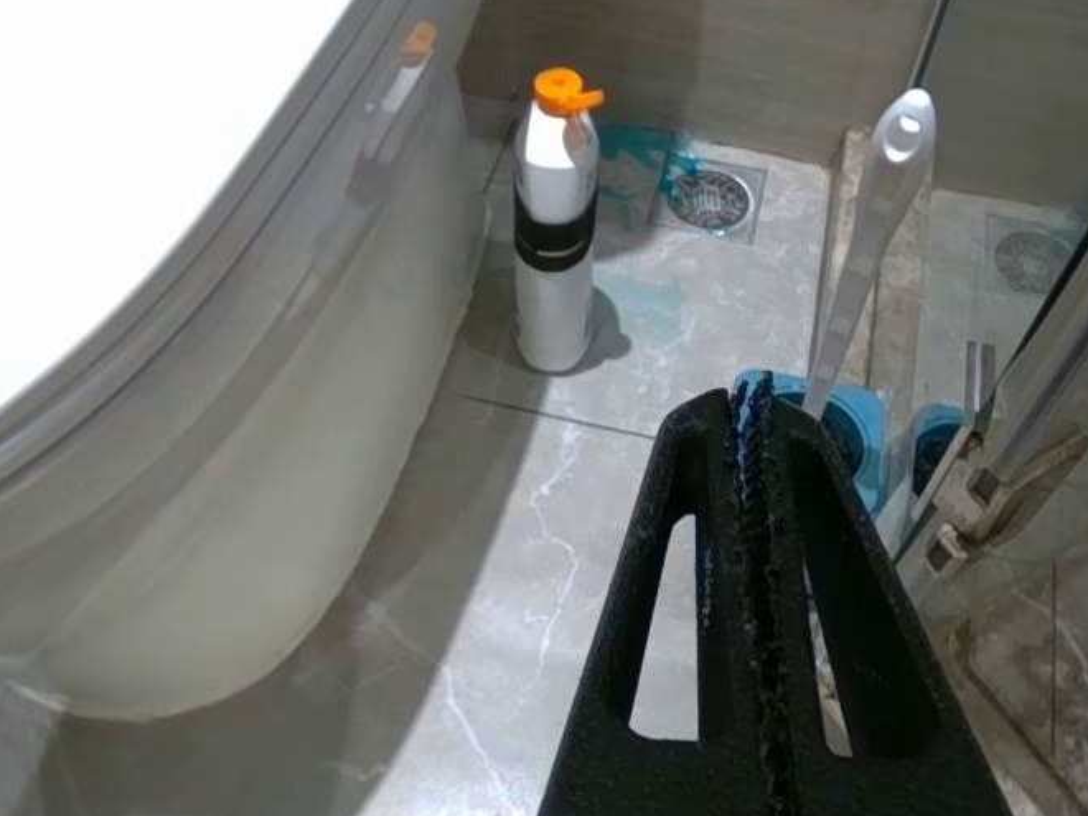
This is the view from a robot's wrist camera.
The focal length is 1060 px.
**Question:** Determine whether the white cleaner bottle is narrower than 2 centimetres. Answer yes or no.
**Answer:** no

